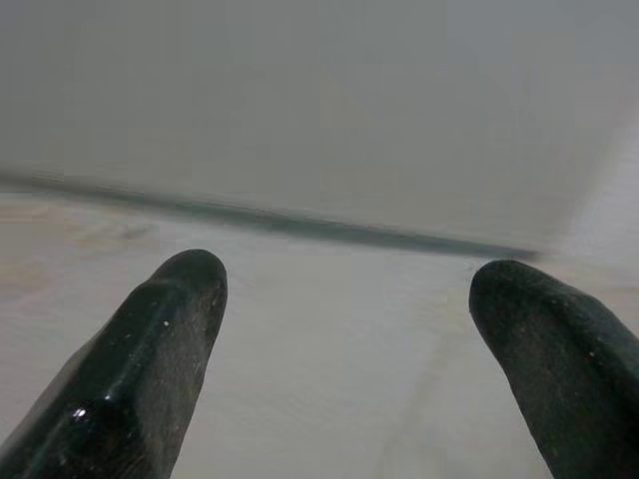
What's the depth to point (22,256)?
About 192 millimetres from the camera.

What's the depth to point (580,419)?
About 63 millimetres from the camera.

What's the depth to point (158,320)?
About 64 millimetres from the camera.

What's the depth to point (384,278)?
About 243 millimetres from the camera.

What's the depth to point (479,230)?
About 235 millimetres from the camera.

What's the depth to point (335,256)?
About 227 millimetres from the camera.

